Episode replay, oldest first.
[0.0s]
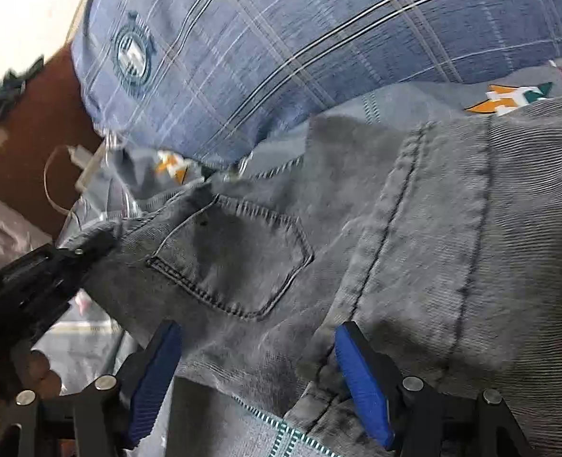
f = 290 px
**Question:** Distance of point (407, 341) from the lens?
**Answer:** 12 cm

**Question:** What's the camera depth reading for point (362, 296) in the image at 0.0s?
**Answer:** 14 cm

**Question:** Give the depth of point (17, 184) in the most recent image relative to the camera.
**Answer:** 50 cm

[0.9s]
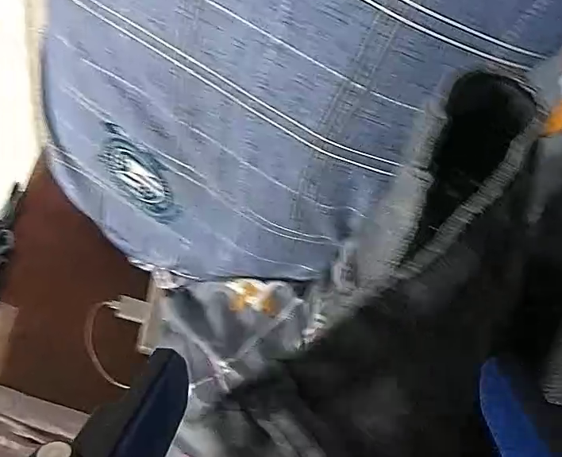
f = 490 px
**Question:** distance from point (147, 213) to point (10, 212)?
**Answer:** 42 cm

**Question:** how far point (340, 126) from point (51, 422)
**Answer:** 73 cm

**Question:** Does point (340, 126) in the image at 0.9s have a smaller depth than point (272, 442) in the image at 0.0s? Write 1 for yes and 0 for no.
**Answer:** 0

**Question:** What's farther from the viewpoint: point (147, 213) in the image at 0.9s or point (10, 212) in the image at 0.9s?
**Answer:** Point (10, 212) in the image at 0.9s

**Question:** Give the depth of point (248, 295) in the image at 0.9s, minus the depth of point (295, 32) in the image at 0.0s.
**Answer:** 36 cm

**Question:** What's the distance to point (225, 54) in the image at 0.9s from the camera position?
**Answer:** 42 cm

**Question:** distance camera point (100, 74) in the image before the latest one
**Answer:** 46 cm

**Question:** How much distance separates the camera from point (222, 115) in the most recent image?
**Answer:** 48 cm

